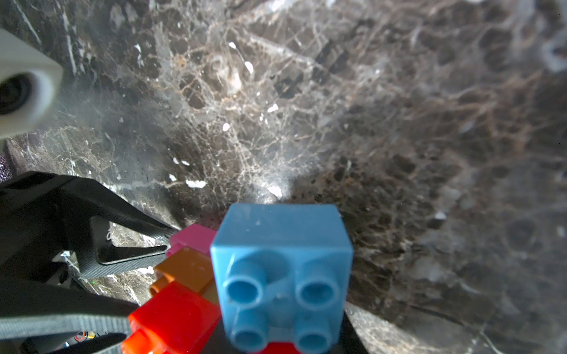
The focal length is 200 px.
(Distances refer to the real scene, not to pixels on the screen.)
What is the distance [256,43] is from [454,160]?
84mm

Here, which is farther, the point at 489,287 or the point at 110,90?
the point at 110,90

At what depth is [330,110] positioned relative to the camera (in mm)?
78

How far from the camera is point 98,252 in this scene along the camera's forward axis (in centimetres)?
13.7

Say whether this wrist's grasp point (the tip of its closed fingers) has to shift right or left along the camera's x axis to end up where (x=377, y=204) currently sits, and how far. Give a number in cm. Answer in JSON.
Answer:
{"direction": "right", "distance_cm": 3.8}

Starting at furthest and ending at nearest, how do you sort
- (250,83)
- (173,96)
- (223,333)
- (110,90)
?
1. (110,90)
2. (173,96)
3. (250,83)
4. (223,333)

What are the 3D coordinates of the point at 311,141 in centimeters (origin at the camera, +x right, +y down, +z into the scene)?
(1.3, -1.6, 8.5)

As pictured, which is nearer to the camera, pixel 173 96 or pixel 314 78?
pixel 314 78

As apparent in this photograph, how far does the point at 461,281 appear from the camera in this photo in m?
0.073

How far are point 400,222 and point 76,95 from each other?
25.2cm

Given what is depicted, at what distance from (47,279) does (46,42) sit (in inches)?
7.11

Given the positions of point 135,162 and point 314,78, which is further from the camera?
point 135,162

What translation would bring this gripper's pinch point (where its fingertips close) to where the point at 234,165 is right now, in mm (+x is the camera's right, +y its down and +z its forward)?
(-26, -59, 13)

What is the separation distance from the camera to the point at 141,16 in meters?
0.110

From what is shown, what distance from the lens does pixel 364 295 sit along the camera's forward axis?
9.2 centimetres

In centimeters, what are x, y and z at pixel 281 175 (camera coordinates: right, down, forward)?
(0.1, -0.3, 9.6)

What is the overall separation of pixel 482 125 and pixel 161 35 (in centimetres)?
14.6

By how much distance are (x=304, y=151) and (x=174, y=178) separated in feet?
0.318

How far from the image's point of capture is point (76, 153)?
200 mm

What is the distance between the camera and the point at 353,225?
0.086 m

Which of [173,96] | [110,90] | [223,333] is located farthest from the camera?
[110,90]

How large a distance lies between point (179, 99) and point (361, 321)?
0.147 metres

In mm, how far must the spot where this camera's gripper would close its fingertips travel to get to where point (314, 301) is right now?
54

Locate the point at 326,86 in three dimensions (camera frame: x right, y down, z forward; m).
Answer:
(0.017, -0.034, 0.076)

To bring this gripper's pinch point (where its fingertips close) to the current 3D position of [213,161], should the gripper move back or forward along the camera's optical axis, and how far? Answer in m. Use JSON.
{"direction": "forward", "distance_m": 0.019}

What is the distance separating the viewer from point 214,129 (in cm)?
10.7

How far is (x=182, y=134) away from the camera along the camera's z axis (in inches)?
4.75
